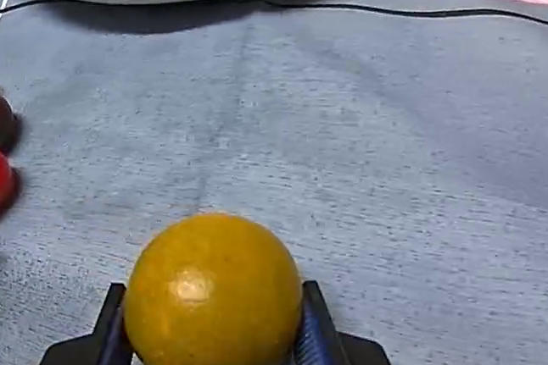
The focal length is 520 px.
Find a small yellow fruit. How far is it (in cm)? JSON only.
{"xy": [212, 295], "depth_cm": 9.9}
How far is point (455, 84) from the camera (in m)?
0.174
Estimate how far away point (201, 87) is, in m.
0.198
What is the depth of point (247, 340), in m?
0.099
